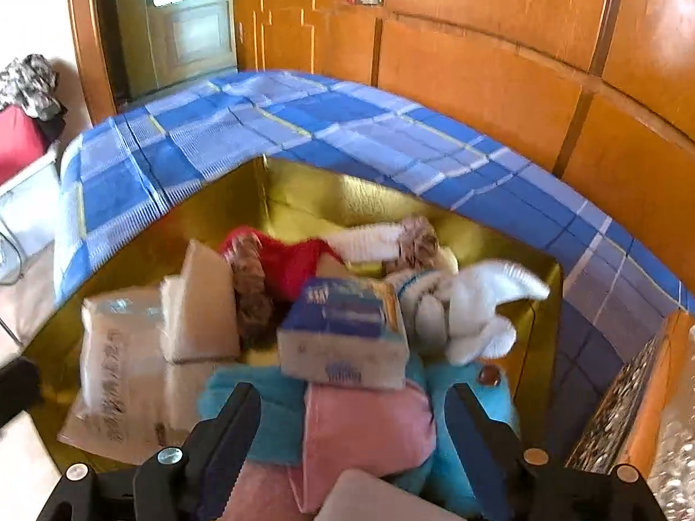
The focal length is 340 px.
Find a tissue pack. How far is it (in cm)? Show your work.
Position in the image: (342, 332)
Edges: (280, 326), (405, 336)
Apparent span = √((405 - 280)² + (336 - 326)²) = 125 px
Physical span ≈ 5.0 cm
Depth = focal length × physical span / apparent span = 340 × 5.0 / 125 = 13.6 cm
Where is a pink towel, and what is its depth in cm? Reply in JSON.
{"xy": [376, 432], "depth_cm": 12.5}
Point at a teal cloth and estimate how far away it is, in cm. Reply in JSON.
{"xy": [277, 442], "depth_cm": 12.9}
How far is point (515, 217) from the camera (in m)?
0.316
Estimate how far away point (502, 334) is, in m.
0.136
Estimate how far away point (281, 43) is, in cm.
120.5
